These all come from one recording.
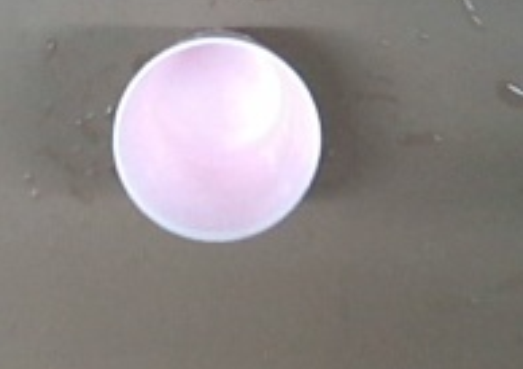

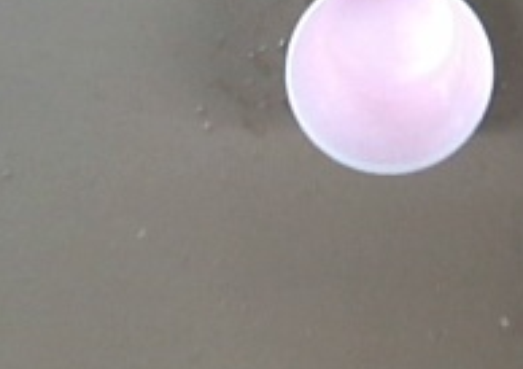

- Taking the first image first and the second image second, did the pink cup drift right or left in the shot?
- right
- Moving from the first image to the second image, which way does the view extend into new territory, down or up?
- down
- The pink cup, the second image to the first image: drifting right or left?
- left
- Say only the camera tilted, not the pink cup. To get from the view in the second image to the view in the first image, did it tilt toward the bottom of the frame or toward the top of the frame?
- toward the top of the frame
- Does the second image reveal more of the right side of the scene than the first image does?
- no
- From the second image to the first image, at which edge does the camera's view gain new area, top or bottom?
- top
